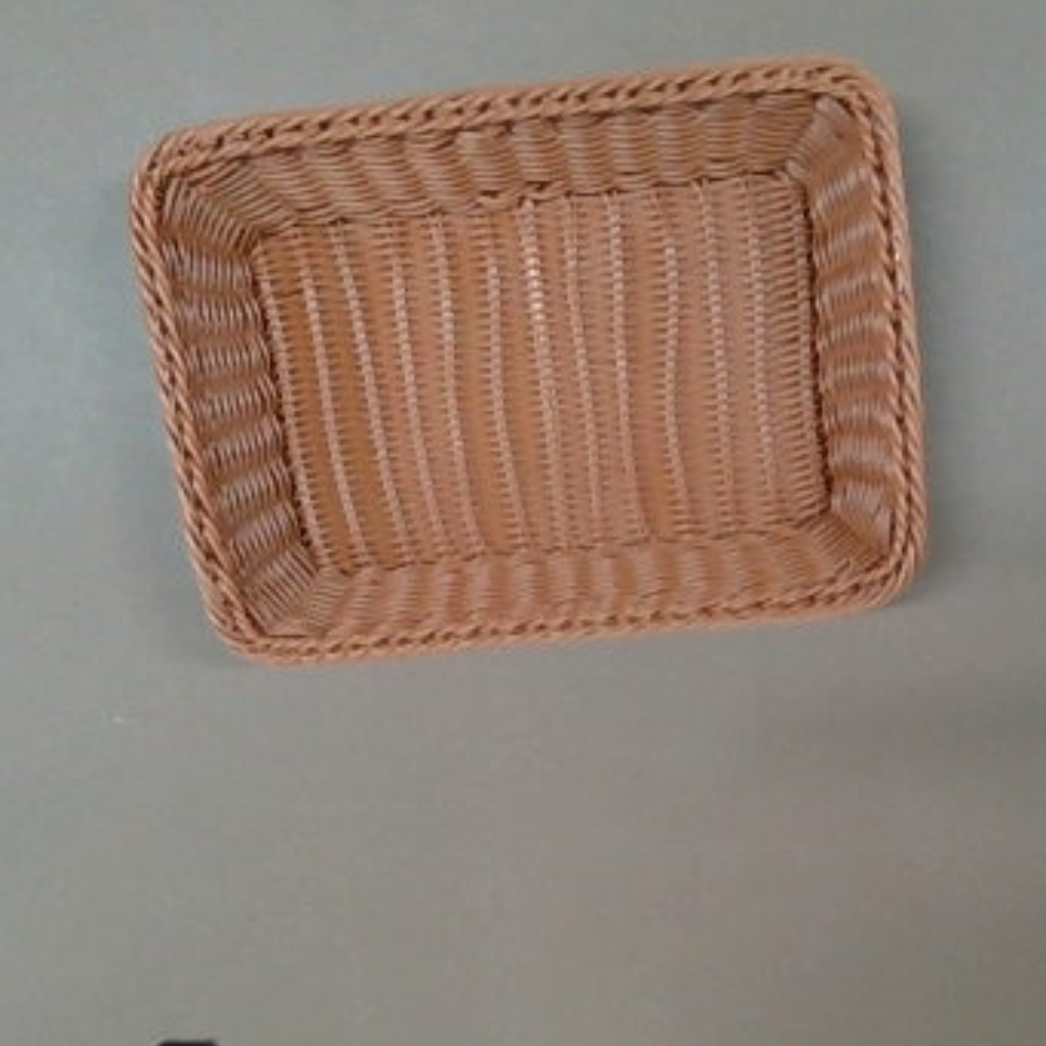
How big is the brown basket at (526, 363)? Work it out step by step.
Real size ~ 34.2 cm
Edge pixels: (166, 404), (911, 325)
Apparent size = sqrt((911 - 166)**2 + (404 - 325)**2) = 749 px
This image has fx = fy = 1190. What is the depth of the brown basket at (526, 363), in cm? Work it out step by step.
Distance from the camera = focal length * real size / apparent size = 1190 * 34.2 / 749 = 54.3 cm
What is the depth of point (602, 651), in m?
0.63
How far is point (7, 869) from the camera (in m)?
0.66
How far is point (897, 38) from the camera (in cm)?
56.6
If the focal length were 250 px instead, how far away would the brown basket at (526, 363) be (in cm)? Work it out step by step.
Distance from the camera = focal length * real size / apparent size = 250 * 34.2 / 749 = 11.4 cm
